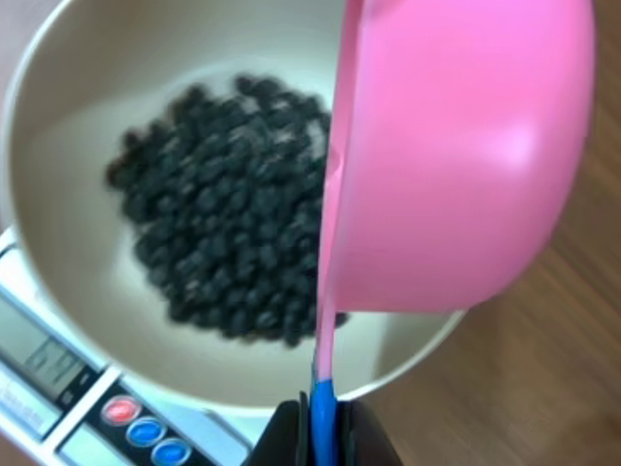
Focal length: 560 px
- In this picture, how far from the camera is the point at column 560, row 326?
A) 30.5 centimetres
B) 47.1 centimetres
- A
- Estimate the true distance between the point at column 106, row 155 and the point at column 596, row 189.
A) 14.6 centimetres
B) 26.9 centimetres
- B
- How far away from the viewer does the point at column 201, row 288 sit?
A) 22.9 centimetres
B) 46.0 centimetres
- A
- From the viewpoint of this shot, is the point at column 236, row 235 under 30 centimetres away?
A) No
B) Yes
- B
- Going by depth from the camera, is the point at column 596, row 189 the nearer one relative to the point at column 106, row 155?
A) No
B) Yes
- A
